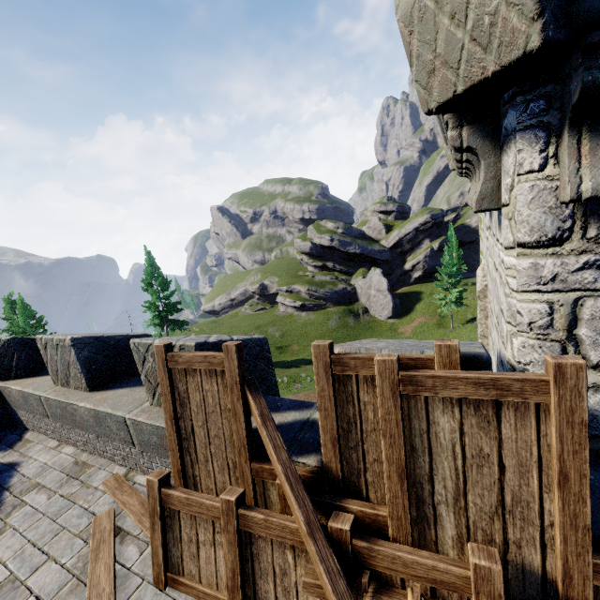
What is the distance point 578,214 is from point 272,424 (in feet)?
9.18

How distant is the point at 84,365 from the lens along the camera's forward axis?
5230mm

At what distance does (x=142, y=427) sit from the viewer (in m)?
4.14

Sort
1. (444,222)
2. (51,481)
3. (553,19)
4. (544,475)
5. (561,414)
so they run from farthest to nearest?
(444,222), (51,481), (544,475), (561,414), (553,19)

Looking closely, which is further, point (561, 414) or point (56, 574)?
point (56, 574)

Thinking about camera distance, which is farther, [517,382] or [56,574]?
[56,574]

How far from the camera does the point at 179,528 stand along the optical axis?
9.73 feet

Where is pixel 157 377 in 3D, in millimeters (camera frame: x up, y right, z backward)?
(-1076, -1988, -4172)

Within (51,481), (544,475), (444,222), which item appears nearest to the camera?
(544,475)

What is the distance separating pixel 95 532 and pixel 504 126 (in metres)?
5.95

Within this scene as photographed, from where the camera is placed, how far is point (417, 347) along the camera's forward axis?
2678mm

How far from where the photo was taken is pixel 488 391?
6.24 ft

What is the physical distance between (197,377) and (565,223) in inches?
133

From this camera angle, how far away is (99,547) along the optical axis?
348 cm

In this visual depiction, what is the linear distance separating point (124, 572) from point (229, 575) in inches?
58.2

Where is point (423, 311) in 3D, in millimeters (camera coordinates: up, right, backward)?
(-1901, 19995, -48656)

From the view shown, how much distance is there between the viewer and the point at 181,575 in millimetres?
2965

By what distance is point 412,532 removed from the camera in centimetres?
220

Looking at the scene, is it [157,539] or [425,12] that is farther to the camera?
[157,539]

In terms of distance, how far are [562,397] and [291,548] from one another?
2276 millimetres

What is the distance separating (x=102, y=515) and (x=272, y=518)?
2.94 metres

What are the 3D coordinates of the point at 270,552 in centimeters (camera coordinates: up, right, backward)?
(-213, -25, -253)

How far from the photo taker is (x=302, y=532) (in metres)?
2.26
